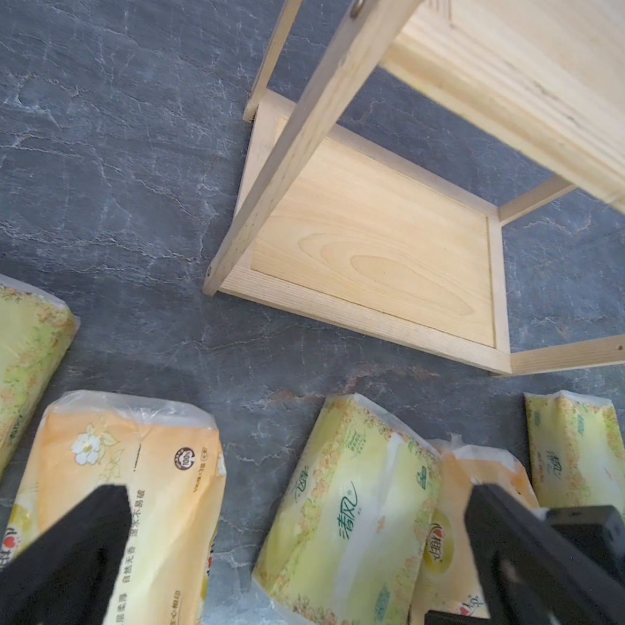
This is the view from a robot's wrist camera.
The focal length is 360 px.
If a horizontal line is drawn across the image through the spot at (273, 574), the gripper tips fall above it.
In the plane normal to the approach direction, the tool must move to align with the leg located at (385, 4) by 2.1 centimeters to the right and 10.7 centimeters up.
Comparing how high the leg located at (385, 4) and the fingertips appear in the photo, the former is higher.
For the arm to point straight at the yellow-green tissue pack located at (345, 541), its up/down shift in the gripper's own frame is 14.3 centimeters down.
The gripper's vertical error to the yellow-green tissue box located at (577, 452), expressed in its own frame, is 17.8 centimeters down.
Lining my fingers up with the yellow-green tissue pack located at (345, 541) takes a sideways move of 3.5 centimeters to the right.
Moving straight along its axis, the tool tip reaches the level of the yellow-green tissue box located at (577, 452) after 17.3 centimeters.
